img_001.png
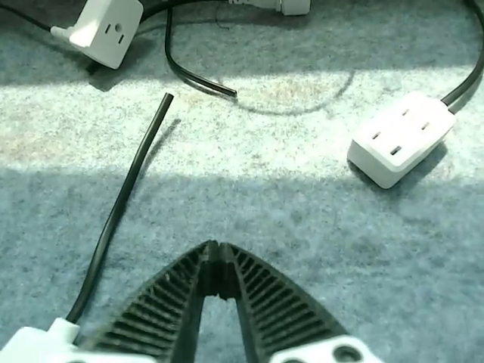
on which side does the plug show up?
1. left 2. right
2.
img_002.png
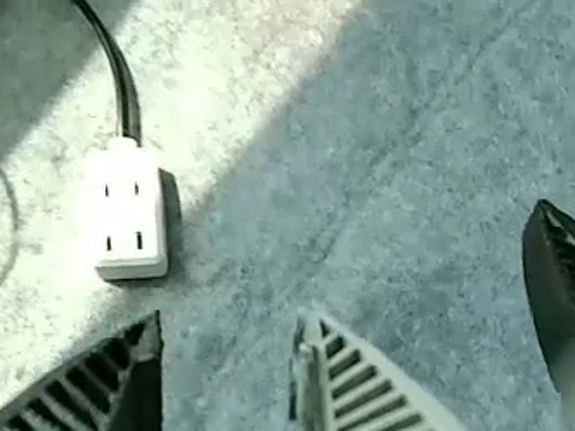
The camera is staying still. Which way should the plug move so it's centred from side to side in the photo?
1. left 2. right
2.
